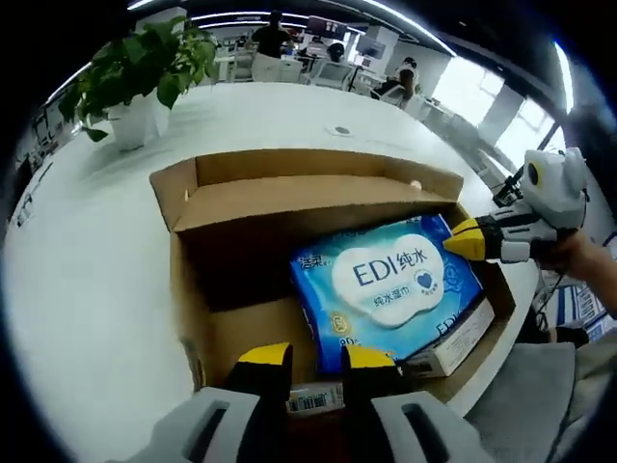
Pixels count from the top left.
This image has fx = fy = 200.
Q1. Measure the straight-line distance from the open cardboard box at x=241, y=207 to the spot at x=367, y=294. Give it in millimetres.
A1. 111 mm.

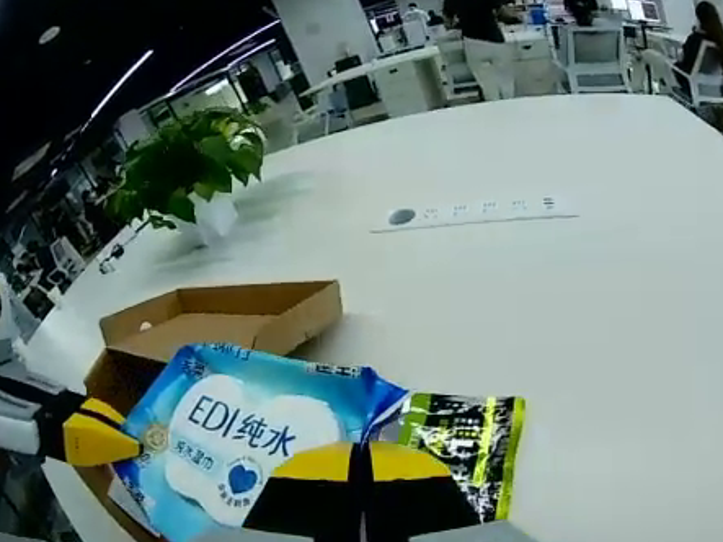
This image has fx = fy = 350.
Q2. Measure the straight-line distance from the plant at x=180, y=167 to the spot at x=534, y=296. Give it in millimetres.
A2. 635 mm.

